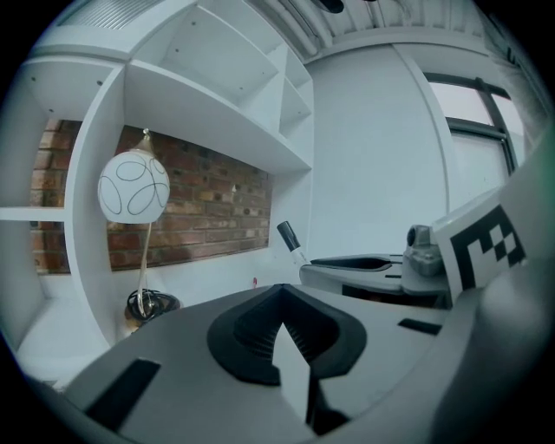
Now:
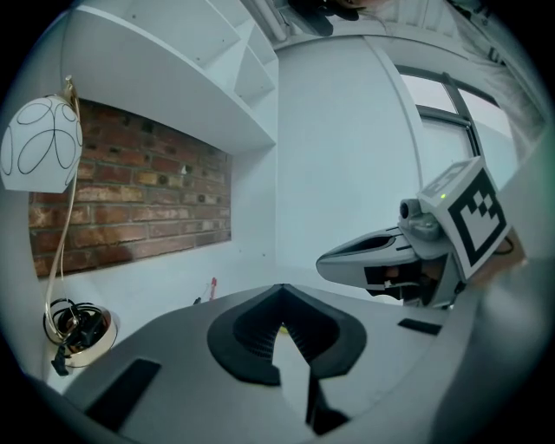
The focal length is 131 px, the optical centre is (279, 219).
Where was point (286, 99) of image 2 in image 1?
[320, 124]
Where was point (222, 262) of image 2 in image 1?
[260, 264]
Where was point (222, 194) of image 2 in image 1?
[263, 207]
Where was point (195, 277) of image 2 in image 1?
[240, 275]
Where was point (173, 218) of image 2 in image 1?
[224, 227]
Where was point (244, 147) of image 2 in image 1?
[283, 170]
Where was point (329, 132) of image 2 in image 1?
[358, 159]
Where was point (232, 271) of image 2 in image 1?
[269, 273]
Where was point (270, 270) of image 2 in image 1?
[299, 275]
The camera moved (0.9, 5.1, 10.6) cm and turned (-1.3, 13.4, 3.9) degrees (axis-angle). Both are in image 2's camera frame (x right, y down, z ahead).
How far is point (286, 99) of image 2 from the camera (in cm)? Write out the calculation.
Same point in image 1: (320, 124)
Lens distortion: too large to triangulate
Depth by eye ≈ 48.3 cm
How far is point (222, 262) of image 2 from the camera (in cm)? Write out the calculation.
Same point in image 1: (260, 264)
Lens distortion: small
Corrected for the turn = (260, 264) rotated by (1.3, -13.4, -3.9) degrees = (231, 266)
Disparity in x = 231 - 222 = 9 px, too small to triangulate
Depth by eye ≈ 52.3 cm
